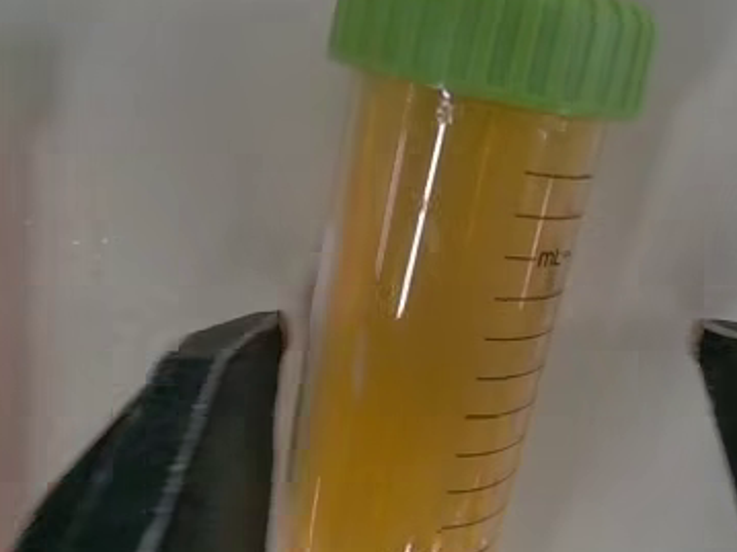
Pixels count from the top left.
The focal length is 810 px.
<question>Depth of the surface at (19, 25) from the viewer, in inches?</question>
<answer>4 inches</answer>
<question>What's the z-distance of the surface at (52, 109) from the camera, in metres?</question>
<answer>0.11 metres</answer>
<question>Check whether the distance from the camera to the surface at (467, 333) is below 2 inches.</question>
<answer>No</answer>
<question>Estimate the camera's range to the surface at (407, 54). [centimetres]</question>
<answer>8 centimetres</answer>
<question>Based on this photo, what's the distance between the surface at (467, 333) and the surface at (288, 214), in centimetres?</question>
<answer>3 centimetres</answer>
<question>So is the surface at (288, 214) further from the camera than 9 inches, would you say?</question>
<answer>No</answer>
